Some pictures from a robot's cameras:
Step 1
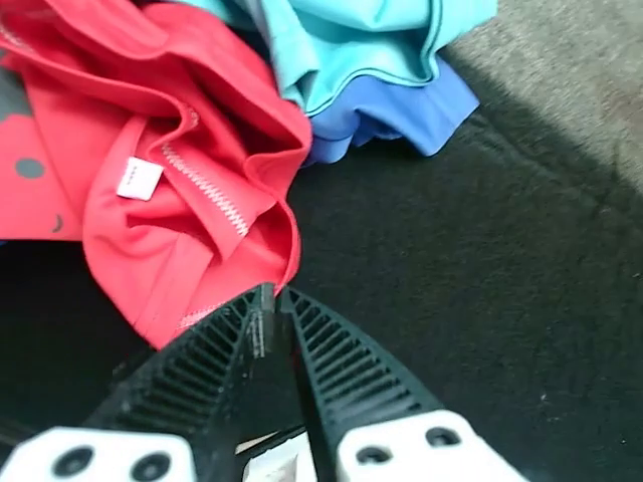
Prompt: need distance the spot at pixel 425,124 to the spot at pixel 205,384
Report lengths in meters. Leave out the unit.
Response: 0.19

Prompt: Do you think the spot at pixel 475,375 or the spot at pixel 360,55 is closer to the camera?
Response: spot at pixel 360,55

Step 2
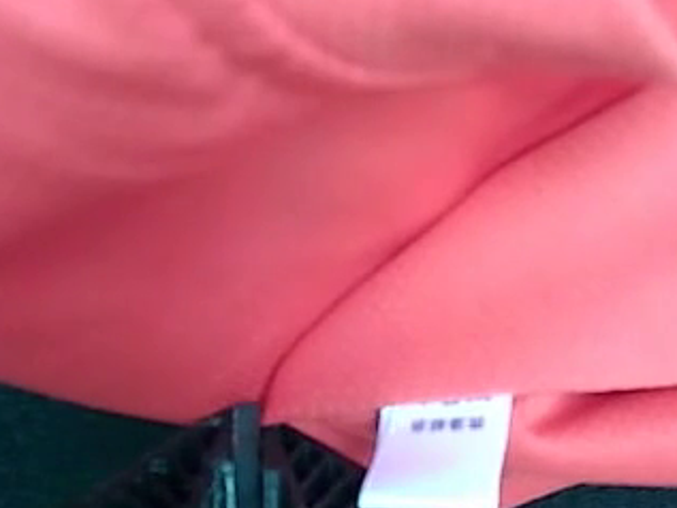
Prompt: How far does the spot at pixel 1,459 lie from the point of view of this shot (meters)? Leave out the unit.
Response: 0.15

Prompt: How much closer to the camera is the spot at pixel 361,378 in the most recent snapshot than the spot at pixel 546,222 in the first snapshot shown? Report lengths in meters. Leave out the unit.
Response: 0.13

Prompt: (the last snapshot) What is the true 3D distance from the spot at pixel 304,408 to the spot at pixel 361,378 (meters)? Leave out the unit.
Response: 0.01

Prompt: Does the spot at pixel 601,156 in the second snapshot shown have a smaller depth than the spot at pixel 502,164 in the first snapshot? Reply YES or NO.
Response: YES

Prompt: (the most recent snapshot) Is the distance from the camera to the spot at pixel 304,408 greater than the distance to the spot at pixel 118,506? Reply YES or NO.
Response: YES

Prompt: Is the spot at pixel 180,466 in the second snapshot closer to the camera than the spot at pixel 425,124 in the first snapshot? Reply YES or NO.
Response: YES

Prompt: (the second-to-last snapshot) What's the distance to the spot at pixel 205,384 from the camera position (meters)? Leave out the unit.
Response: 0.09

